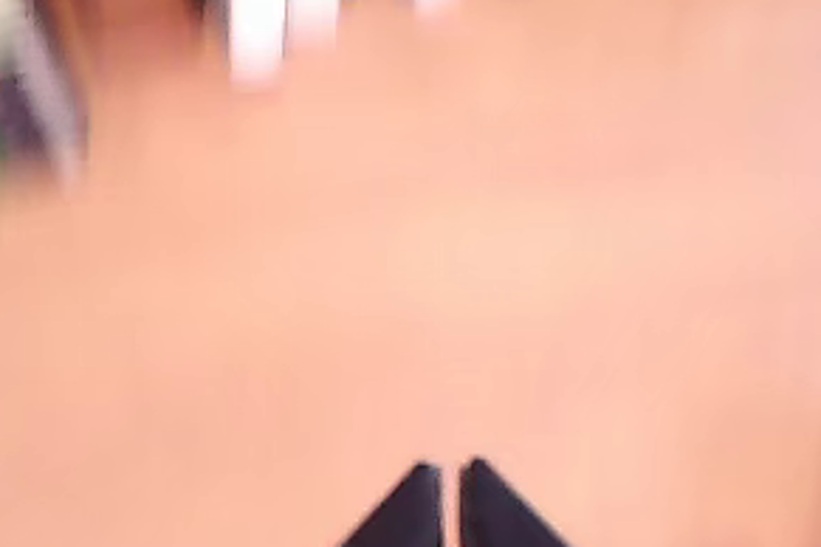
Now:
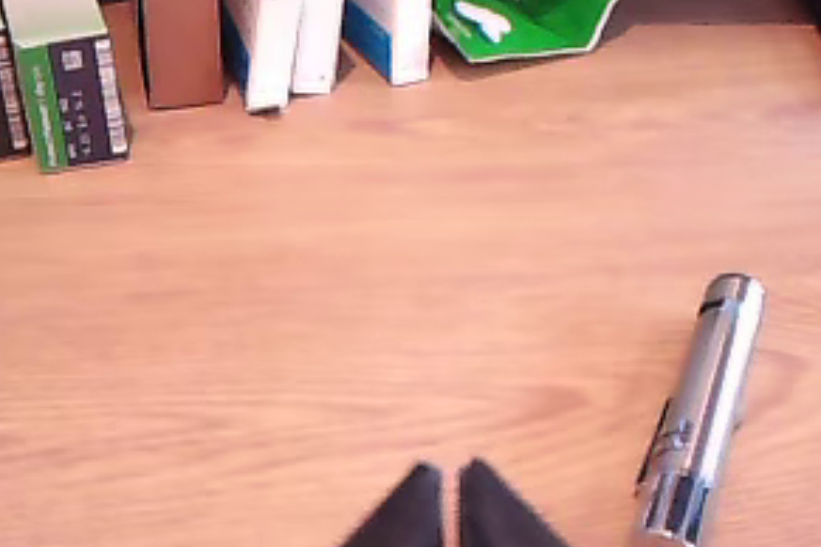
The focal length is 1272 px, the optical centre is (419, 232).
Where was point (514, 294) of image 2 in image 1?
[634, 372]
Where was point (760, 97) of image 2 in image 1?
out of view
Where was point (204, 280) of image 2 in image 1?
[216, 381]
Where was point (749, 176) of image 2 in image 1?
out of view
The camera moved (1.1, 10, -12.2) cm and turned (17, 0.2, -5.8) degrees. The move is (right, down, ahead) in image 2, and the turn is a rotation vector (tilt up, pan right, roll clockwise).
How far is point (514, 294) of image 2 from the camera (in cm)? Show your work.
Same point in image 1: (634, 372)
Lens distortion: small
Without the rotation = (634, 372) rotated by (-17, -0.2, 5.8) degrees = (611, 802)
Shift in y = 802 − 294 = 508 px
Pixels from centre = 802 − 232 = 570 px
Depth = (focal length × move down − pixels from centre × move ahead) / shift = (1272 × 10 − 570 × (-12.2)) / 508 = (12720 − (-6954)) / 508 = 19674 / 508 = 38.7 cm
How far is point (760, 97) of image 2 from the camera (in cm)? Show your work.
Same point in image 1: out of view, so can't triangulate
Estimated depth ≈ 50.0 cm
